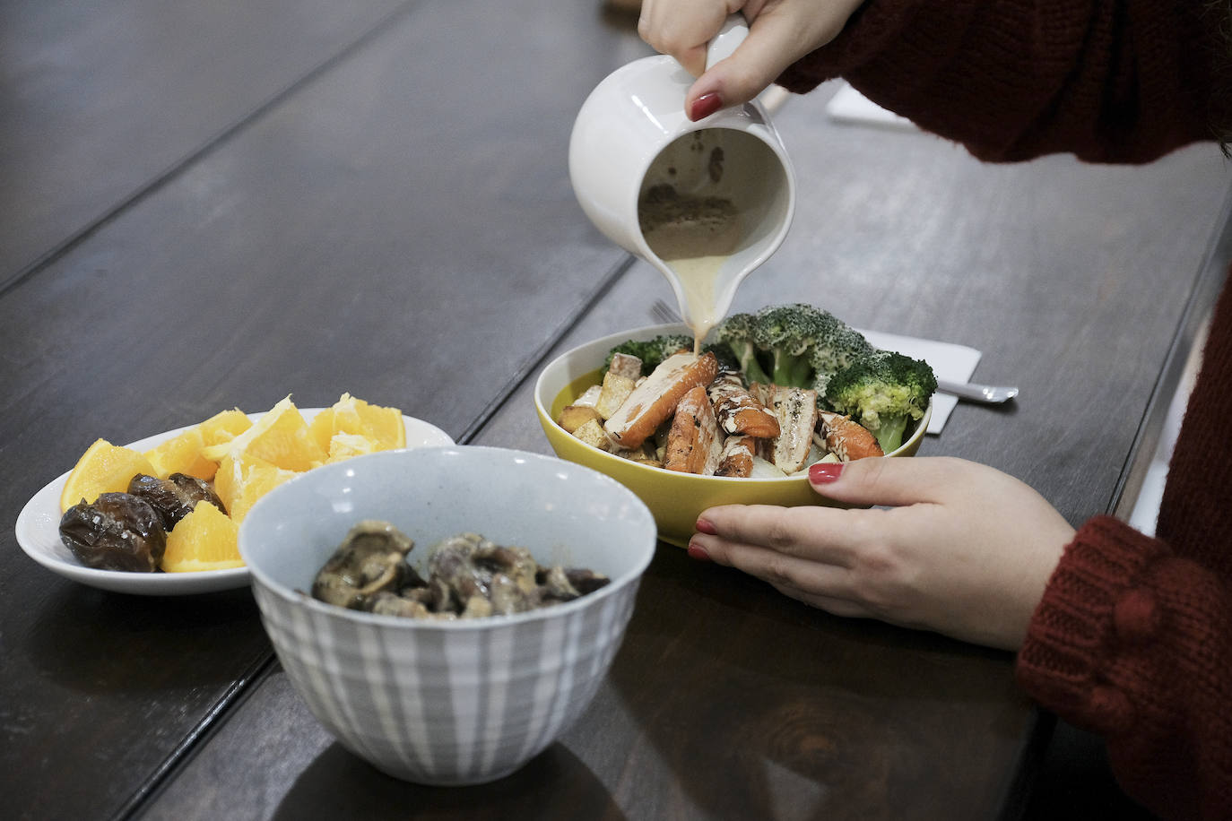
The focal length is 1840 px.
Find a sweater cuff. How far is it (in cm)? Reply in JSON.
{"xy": [1090, 624], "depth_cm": 74.2}
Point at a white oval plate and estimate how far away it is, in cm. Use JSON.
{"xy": [153, 585], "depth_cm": 75.3}
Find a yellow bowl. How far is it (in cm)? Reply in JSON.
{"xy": [649, 480], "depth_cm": 80.6}
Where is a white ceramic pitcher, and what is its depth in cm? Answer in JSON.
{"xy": [681, 158], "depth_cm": 89.0}
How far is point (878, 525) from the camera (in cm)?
78.5
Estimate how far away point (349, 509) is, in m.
0.712
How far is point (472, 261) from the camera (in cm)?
112.0
